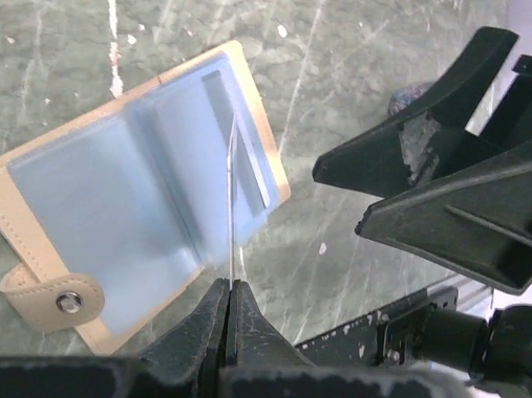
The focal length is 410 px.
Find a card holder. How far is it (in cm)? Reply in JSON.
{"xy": [109, 206], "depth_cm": 19.8}
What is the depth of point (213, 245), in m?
0.247
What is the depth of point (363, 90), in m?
0.339
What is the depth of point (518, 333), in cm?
38.2
